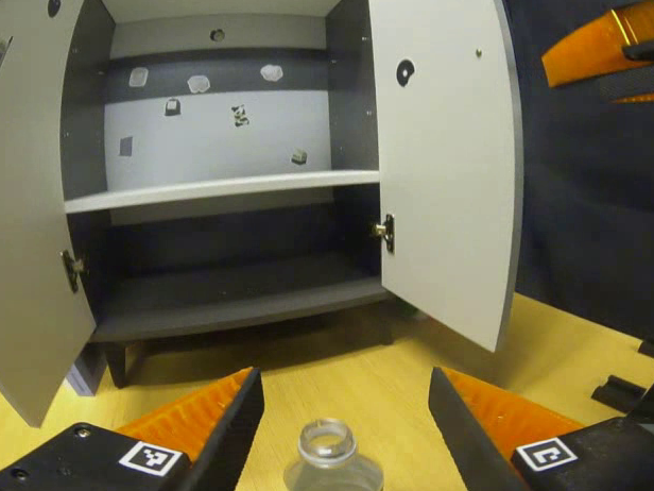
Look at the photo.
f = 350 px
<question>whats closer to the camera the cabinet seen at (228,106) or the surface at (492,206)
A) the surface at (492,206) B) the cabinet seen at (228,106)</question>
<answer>A) the surface at (492,206)</answer>
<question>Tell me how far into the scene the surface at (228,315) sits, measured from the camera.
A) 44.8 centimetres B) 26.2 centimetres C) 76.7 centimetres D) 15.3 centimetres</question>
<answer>A) 44.8 centimetres</answer>
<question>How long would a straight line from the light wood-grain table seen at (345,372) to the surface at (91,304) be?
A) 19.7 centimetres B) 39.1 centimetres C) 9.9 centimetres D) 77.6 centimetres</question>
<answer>B) 39.1 centimetres</answer>
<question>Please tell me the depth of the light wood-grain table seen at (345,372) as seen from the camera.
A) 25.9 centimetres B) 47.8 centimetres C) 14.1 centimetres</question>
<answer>B) 47.8 centimetres</answer>
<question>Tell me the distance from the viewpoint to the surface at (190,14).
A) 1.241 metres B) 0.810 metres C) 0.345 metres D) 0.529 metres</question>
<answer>D) 0.529 metres</answer>
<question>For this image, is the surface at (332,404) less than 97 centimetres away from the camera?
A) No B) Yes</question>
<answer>B) Yes</answer>
